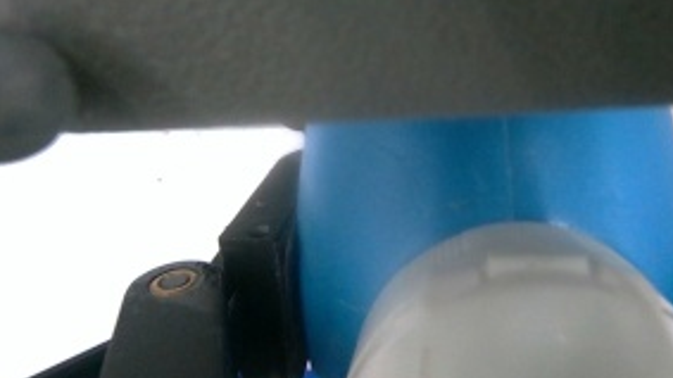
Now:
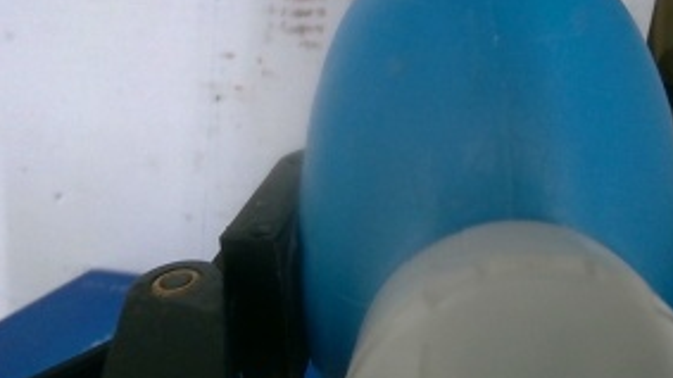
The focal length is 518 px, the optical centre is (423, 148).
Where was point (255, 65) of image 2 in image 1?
[195, 139]
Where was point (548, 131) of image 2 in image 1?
moved
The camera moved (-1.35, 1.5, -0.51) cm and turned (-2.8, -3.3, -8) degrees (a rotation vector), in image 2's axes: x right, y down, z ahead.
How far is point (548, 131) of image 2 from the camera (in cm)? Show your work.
Match in image 1: it moved, so can't triangulate
Depth ≈ 7.4 cm
